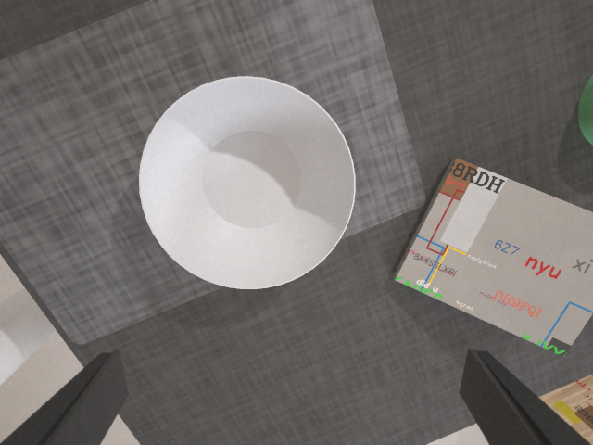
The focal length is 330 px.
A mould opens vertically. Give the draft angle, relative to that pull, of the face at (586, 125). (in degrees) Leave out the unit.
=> 0
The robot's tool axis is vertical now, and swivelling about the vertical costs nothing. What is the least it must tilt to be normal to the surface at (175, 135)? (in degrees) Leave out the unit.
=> 57
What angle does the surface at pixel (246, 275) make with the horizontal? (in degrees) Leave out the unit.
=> 67
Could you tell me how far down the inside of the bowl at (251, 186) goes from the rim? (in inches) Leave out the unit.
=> 2.3
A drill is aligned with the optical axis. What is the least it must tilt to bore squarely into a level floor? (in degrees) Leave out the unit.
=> 17
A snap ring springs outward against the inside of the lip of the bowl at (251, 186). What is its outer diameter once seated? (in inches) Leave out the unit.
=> 6.8
